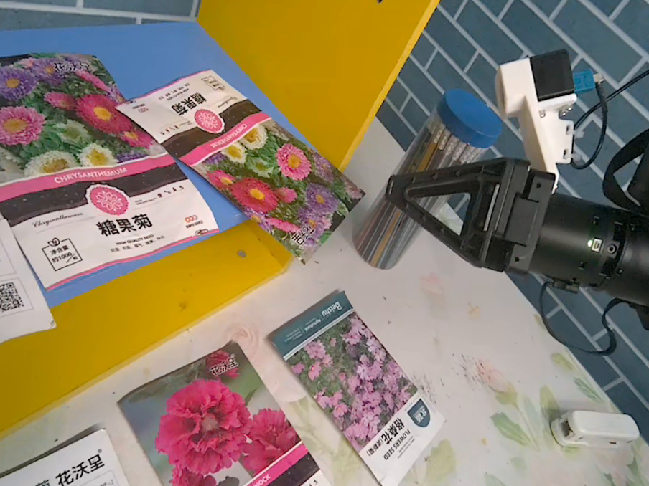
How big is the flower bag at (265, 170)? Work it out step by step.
Real span ≈ 16.9 cm
Edge pixels: (163, 87), (335, 227)
Apparent span = √((335 − 163)² + (227 − 87)²) = 222 px
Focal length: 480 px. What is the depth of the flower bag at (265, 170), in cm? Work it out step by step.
Depth = focal length × real span / apparent span = 480 × 16.9 / 222 = 36.5 cm
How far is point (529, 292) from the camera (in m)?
0.75
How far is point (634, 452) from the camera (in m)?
0.62
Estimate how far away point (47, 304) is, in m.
0.25
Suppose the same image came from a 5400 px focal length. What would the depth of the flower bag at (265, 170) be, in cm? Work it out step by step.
Depth = focal length × real span / apparent span = 5400 × 16.9 / 222 = 411.1 cm
